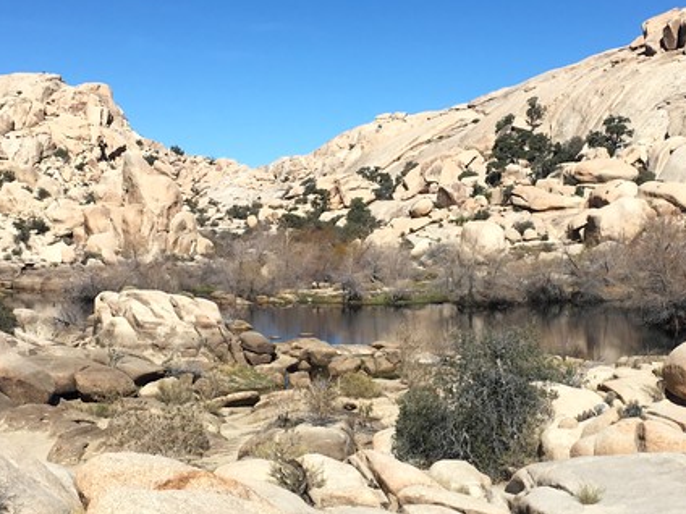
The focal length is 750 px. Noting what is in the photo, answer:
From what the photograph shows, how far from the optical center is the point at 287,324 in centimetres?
4001

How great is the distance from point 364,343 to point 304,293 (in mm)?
17201

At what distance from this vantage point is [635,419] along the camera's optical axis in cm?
1248

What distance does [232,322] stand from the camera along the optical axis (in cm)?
3559

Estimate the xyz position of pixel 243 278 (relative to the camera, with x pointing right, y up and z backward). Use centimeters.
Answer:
(-635, -141, -4895)

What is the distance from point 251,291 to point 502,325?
1848 centimetres

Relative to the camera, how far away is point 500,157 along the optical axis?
75192 mm

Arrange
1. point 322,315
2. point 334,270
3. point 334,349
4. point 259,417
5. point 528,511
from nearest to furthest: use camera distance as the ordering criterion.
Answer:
point 528,511 < point 259,417 < point 334,349 < point 322,315 < point 334,270

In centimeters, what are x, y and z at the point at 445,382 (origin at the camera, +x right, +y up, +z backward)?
(204, -248, -1476)

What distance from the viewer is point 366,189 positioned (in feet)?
253

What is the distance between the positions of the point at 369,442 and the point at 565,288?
96.7 feet

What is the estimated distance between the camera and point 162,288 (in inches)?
1782

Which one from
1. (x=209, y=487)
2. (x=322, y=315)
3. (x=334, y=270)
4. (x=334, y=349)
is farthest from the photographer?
(x=334, y=270)

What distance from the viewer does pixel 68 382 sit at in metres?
20.3

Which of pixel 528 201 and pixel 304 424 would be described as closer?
pixel 304 424

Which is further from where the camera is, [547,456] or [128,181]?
[128,181]

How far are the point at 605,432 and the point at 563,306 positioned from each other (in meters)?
30.4

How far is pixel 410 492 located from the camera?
9.77 metres

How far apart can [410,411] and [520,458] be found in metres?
2.21

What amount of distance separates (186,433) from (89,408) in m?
5.37

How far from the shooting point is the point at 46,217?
63577 mm

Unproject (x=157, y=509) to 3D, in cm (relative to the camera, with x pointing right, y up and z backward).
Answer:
(-134, -184, -559)

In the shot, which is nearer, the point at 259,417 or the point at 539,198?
the point at 259,417
